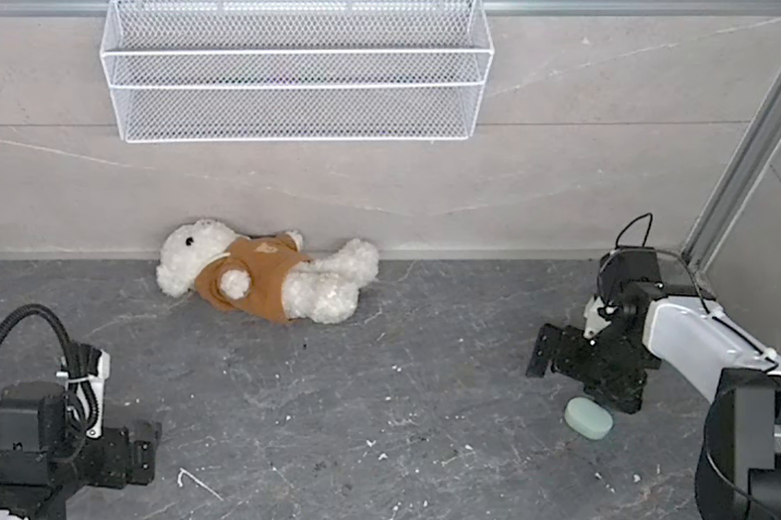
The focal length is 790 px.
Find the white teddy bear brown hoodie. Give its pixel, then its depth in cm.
(271, 273), 109.2 cm
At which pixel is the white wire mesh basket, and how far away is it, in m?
(298, 77), 0.959 m
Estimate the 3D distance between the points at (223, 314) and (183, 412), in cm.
16.8
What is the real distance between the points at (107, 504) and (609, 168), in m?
0.84
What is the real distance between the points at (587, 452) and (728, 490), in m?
0.42
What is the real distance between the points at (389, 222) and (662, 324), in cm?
52.4
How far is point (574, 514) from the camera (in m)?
0.96
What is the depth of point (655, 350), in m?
0.78
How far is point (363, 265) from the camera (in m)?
1.14
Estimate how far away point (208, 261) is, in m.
1.12
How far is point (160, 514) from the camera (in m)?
0.96
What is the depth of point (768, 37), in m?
1.00
